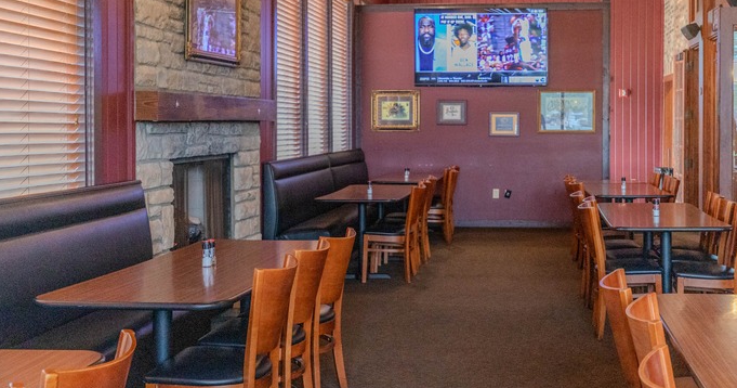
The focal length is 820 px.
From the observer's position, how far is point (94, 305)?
303 centimetres

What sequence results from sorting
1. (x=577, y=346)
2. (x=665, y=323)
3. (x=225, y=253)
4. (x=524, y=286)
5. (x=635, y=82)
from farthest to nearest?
(x=635, y=82), (x=524, y=286), (x=577, y=346), (x=225, y=253), (x=665, y=323)

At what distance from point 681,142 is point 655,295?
34.3ft

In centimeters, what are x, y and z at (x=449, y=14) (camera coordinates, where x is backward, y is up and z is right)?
(-1098, 240, 109)

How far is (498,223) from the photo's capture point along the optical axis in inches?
447

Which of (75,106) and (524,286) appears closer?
(75,106)

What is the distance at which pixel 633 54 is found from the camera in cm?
1356

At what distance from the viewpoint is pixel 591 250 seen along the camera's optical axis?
17.9 ft

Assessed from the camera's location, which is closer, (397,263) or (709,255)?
(709,255)

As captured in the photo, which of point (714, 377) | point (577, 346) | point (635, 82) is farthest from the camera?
point (635, 82)

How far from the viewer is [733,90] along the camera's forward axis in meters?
7.18

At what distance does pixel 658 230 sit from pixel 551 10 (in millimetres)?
6592

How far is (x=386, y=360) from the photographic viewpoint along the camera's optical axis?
4.85 metres

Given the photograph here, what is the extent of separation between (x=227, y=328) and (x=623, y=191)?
5155 mm

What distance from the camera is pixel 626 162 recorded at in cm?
1374

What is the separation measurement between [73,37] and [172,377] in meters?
2.23

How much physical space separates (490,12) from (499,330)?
6.32 metres

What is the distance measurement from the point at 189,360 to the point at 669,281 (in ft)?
10.4

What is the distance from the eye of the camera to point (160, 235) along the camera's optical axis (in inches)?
202

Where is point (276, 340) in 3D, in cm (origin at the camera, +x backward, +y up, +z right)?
(-324, -57, -36)

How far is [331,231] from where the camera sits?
24.5 feet

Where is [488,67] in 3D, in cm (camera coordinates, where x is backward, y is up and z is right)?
(-1099, 169, 161)

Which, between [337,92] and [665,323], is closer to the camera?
[665,323]
